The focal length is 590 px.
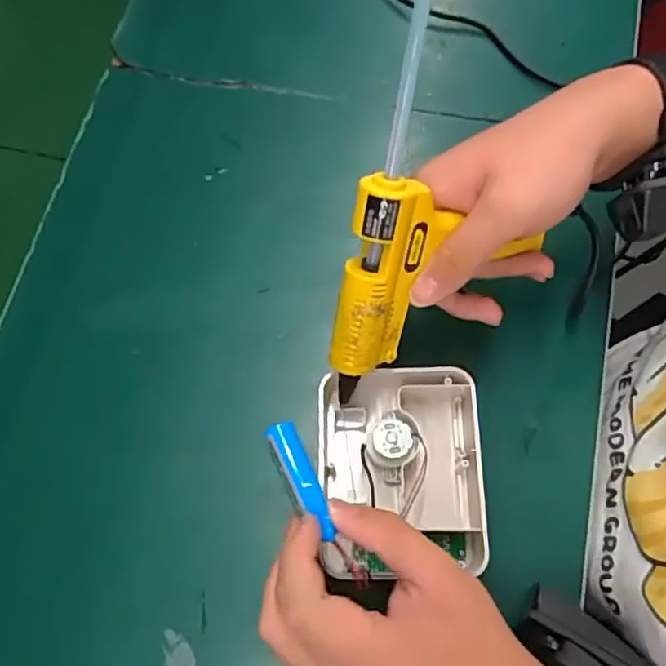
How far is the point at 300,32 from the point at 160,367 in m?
0.321

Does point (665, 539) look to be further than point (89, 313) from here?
No

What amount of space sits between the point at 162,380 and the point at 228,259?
0.107 m

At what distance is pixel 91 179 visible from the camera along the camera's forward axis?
19.22 inches

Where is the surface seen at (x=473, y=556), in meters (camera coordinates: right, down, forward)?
(0.085, 0.138, 0.360)

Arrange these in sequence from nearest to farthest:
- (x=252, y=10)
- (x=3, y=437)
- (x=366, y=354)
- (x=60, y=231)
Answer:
(x=366, y=354), (x=3, y=437), (x=60, y=231), (x=252, y=10)

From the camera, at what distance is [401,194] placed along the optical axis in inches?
11.86

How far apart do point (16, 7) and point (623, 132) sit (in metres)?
0.595

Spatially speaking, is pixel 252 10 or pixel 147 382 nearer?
pixel 147 382

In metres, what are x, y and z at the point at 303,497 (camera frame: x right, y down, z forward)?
(-0.016, 0.085, 0.302)

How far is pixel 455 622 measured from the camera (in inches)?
11.30

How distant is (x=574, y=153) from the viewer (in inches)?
12.29

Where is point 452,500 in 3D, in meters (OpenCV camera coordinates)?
(0.077, 0.110, 0.383)

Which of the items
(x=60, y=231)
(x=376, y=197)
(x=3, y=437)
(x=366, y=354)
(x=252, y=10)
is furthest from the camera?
(x=252, y=10)

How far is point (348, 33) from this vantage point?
530 mm

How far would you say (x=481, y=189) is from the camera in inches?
12.59

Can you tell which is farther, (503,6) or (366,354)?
(503,6)

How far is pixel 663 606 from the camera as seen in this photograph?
1.023ft

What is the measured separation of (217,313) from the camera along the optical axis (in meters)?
0.448

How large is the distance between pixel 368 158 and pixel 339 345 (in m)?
0.207

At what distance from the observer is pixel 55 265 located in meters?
0.462

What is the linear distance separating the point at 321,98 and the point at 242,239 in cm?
14.3

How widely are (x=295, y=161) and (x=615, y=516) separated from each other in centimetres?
34.9
